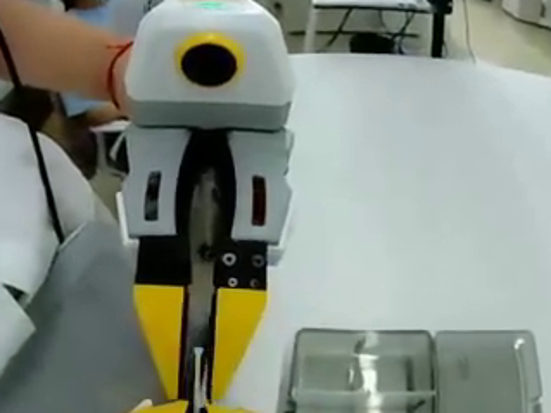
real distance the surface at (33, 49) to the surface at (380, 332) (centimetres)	36.0
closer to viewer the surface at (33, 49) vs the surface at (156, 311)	surface at (156, 311)
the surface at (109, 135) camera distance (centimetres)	111.0
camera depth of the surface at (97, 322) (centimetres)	24.0
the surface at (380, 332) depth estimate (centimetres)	27.6
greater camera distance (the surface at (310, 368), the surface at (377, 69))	surface at (377, 69)
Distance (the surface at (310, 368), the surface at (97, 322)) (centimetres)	18.5
